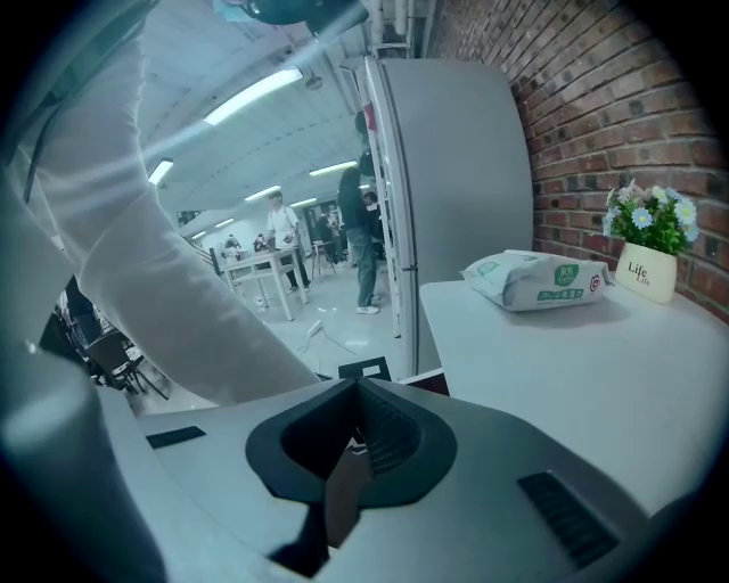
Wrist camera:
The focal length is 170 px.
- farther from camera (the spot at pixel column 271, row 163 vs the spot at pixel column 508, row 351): The spot at pixel column 271, row 163.
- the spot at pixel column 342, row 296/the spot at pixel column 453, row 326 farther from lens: The spot at pixel column 342, row 296.
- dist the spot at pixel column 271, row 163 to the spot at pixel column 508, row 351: 4.2 m.
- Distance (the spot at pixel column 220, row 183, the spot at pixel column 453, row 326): 4.7 m.
